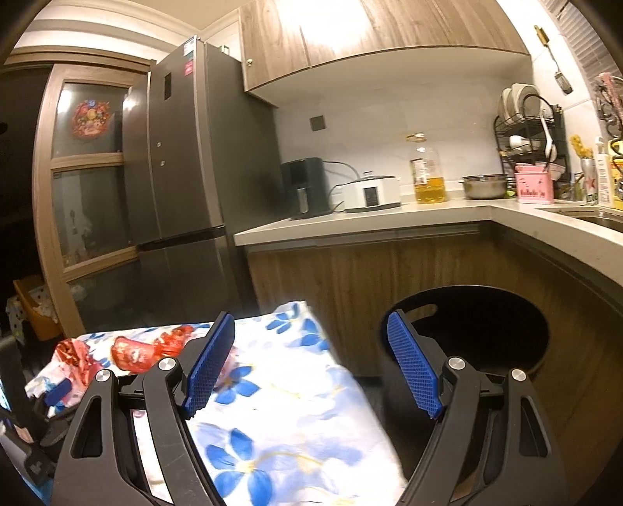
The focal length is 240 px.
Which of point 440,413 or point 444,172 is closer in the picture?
point 440,413

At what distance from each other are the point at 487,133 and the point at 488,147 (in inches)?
3.41

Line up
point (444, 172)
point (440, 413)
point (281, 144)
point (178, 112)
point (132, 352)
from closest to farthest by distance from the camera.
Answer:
point (440, 413), point (132, 352), point (178, 112), point (444, 172), point (281, 144)

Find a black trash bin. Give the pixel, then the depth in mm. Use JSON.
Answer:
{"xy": [467, 338], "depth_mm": 317}

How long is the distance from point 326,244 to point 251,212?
17.36 inches

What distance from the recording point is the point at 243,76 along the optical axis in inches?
39.13

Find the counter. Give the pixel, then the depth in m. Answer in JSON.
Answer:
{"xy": [389, 217], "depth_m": 0.747}

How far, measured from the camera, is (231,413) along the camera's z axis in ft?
0.78

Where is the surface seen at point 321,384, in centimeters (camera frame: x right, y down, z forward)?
(1.5, 17.3, 28.8)

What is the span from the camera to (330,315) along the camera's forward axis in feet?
3.06

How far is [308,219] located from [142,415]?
0.93 meters

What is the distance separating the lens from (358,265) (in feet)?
2.76

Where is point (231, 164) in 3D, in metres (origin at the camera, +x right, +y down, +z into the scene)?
(-0.346, -0.398, 0.973)

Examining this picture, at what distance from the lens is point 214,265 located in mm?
905

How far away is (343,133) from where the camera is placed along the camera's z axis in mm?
1248

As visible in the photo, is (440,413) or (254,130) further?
(254,130)

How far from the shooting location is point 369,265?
826 millimetres

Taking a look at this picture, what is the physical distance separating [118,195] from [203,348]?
159.1cm

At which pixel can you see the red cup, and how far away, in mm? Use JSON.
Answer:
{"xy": [132, 354], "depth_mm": 283}

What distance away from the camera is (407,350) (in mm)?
91
